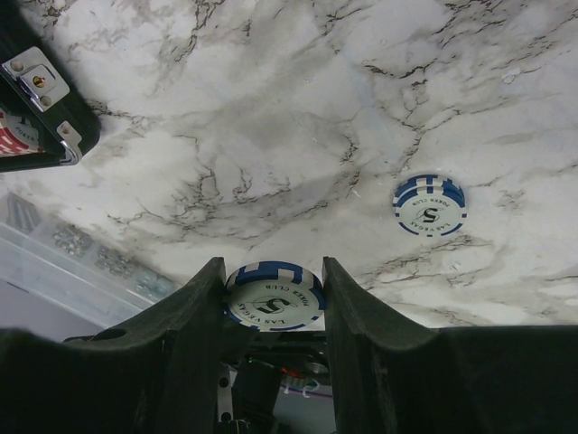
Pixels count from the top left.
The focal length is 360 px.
> If I'm looking through this camera, how far away is the blue-and-white chip @ (274, 296), in cm? Leave out the unit.
13.1
> what is distance between the case @ (36, 108) and point (377, 188)
Give it in cm. Leave out the unit.
20.4
> From where this photo was taken, how far away is the case @ (36, 108), in cm? Leave out the unit.
19.9
> how far away is the marble @ (271, 136) from the camera in this shot
Give it in cm. Leave out the unit.
21.2
> Is point (377, 47) more than 20 centimetres from where the picture was taken?
no
> More than 50 centimetres between the camera and point (377, 188)?
no
> Roughly how far is point (45, 30) from point (94, 253) in the actual scene, in cm? Leave out the unit.
23.4
> From the blue-and-white chip @ (274, 296), how far is the marble @ (271, 136), in cm? Leave out the unit.
11.2
